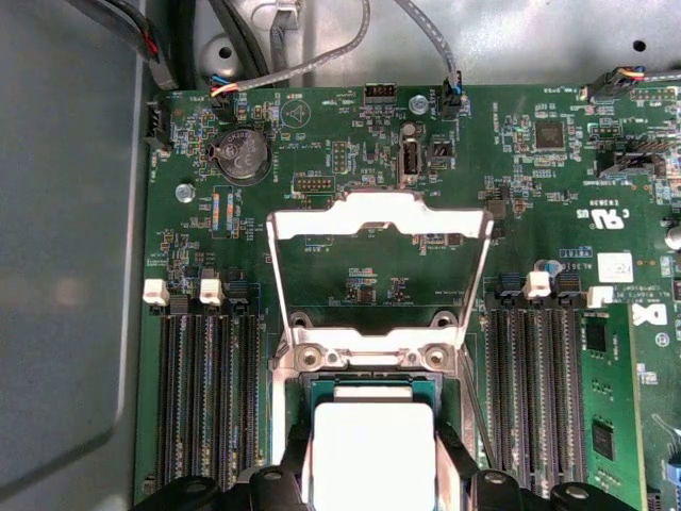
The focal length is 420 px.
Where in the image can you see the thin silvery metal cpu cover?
[459, 221]

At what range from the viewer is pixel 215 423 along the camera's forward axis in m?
0.158

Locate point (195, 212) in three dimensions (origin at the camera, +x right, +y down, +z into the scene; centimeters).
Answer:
(-5.9, -1.9, 16.9)

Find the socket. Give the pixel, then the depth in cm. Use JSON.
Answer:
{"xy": [367, 381], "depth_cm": 15.2}

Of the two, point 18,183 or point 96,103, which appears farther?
point 96,103

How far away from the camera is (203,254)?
0.167m

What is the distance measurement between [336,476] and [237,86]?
0.140 meters

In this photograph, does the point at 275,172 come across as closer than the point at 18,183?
No

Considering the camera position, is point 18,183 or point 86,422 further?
point 86,422

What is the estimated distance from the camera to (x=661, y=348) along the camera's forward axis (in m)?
0.158

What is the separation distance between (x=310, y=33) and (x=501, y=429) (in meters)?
0.187

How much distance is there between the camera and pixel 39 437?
11.5 cm

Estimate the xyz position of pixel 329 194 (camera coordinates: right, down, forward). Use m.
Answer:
(-0.005, -0.026, 0.168)

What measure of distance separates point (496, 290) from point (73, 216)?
0.472ft

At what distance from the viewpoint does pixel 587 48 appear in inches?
7.29

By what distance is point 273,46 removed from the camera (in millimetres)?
191

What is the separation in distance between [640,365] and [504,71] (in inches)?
5.24

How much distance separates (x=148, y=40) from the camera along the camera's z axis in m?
0.152

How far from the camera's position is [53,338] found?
0.398 feet
